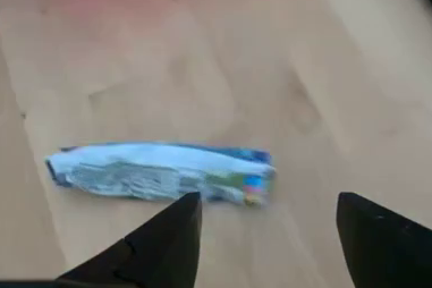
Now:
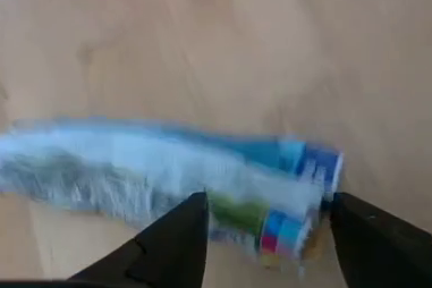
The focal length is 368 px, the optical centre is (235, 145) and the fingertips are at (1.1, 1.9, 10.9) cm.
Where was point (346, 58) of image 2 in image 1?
[246, 110]
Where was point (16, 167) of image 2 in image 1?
[81, 171]
